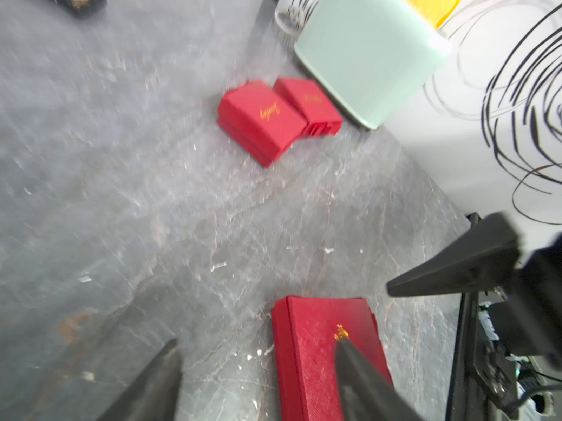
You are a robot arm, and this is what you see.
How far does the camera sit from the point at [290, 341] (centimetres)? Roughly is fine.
Around 17 cm
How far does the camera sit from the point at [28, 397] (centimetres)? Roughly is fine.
Around 11 cm
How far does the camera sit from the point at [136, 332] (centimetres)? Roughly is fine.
Around 14 cm
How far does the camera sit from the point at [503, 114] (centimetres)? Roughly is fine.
Around 50 cm
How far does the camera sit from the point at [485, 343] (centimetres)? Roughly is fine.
Around 33 cm
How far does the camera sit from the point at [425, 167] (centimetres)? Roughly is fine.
Around 61 cm
